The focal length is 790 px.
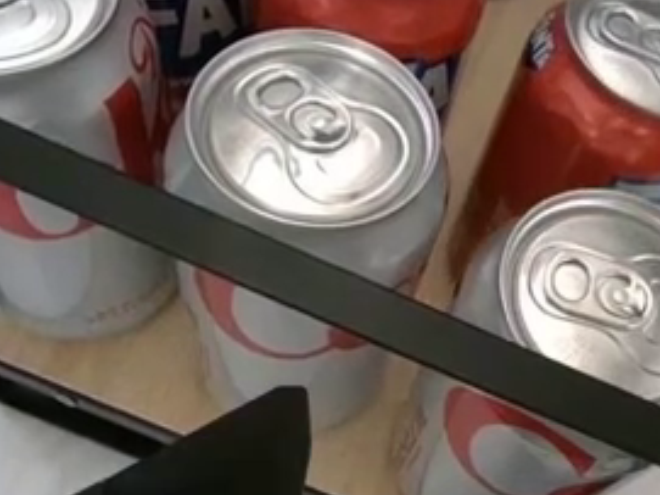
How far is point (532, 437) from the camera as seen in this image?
15.9cm

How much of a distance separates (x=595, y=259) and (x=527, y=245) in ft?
0.050

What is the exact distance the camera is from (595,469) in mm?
159

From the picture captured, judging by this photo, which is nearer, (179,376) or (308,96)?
(308,96)

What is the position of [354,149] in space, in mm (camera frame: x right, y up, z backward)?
(6, 21, -175)

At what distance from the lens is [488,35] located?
14.34 inches

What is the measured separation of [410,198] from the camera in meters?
0.171

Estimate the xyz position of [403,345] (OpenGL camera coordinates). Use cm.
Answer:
(1.3, -1.7, -13.7)

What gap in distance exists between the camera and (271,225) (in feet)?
0.544

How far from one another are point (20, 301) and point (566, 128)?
0.542 ft

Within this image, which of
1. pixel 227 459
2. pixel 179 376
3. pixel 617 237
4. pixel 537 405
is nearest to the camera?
pixel 227 459

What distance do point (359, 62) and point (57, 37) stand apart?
64mm

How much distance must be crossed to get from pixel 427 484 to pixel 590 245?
0.097m

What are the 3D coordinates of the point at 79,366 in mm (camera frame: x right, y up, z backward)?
(-79, -39, -271)

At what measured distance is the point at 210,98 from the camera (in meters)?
0.178

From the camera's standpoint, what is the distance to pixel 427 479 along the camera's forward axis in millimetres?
226

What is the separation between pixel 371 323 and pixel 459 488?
8.9 centimetres

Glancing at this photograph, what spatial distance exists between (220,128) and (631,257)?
0.093 meters

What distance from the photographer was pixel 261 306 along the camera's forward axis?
0.602 feet

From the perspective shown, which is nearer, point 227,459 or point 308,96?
point 227,459

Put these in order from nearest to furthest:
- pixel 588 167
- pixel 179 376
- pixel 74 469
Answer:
pixel 588 167
pixel 179 376
pixel 74 469

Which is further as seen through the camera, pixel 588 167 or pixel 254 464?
pixel 588 167

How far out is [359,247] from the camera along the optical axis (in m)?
0.170
